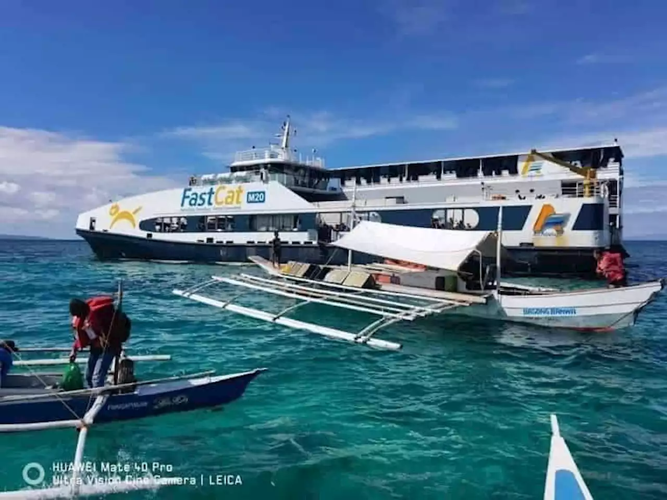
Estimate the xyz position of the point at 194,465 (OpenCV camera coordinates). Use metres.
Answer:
(-1.88, 2.91, 6.75)

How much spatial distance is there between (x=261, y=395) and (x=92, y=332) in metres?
3.30

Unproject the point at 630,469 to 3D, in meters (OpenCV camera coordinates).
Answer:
(4.05, 2.99, 6.84)

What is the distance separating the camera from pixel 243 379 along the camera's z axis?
8422 millimetres

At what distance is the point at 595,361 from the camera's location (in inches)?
481

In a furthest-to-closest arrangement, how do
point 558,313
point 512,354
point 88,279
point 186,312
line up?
point 88,279, point 186,312, point 558,313, point 512,354

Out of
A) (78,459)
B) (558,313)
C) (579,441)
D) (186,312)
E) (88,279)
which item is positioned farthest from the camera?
(88,279)

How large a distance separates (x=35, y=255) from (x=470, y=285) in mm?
57471

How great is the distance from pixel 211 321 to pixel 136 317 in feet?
9.14

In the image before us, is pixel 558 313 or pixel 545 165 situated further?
pixel 545 165

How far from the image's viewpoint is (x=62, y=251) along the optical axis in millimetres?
71938

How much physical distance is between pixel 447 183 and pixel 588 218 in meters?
15.4

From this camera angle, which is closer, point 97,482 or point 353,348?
point 97,482

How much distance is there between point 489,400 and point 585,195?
24970mm

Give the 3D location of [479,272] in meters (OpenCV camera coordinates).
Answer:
(5.30, 0.80, 18.19)

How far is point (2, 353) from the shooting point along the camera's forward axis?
7434mm

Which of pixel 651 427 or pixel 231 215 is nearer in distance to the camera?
pixel 651 427

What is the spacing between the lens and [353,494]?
6172 millimetres

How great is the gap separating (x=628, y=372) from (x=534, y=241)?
19227 mm

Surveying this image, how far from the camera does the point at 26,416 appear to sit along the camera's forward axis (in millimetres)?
6988

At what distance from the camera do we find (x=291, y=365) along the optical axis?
38.4 feet

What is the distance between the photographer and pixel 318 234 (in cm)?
3562

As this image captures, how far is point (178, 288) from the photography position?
25422 millimetres
